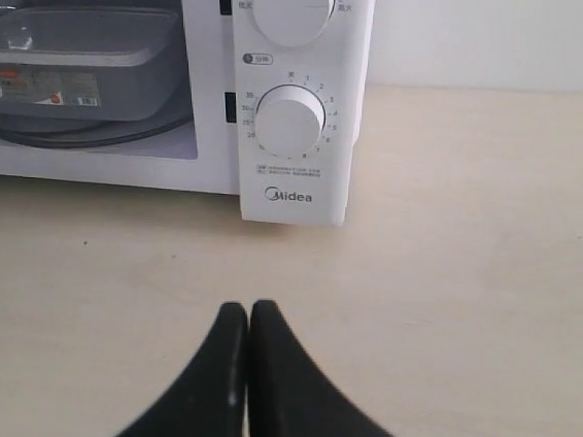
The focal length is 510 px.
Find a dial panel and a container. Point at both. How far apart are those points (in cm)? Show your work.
Dial panel: pixel (293, 205), depth ≈ 36.9 cm
Container: pixel (69, 60), depth ≈ 40.6 cm
Gap across the image ≈ 20.9 cm
Depth gap = 40.6 - 36.9 = 3.7 cm
Distance = √(gap across the image² + depth gap²) = √(20.9² + 3.7²) = 21.2 cm
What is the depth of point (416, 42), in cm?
58.7
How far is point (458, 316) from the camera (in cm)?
32.8
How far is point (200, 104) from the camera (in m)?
0.375
